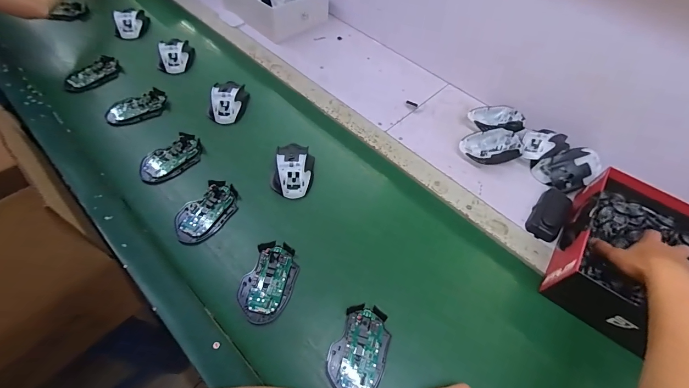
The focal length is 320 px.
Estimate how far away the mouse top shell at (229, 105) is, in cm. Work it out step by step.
Endpoints: (229, 80), (229, 124)
Real size ~ 9.2 cm
Apparent size = 124 - 80 = 44 px
Depth = focal length * real size / apparent size = 320 * 9.2 / 44 = 66.9 cm
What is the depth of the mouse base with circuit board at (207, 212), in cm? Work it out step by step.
Endpoints: (178, 241), (234, 186)
Real size ~ 12.7 cm
Apparent size = sqrt((234 - 178)**2 + (241 - 186)**2) = 78 px
Depth = focal length * real size / apparent size = 320 * 12.7 / 78 = 52.1 cm
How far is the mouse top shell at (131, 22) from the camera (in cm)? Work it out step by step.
Endpoints: (114, 22), (150, 22)
Real size ~ 9.2 cm
Apparent size = 150 - 114 = 36 px
Depth = focal length * real size / apparent size = 320 * 9.2 / 36 = 81.8 cm
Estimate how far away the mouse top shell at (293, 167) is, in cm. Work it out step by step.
Endpoints: (293, 143), (293, 199)
Real size ~ 10.2 cm
Apparent size = 199 - 143 = 56 px
Depth = focal length * real size / apparent size = 320 * 10.2 / 56 = 58.3 cm
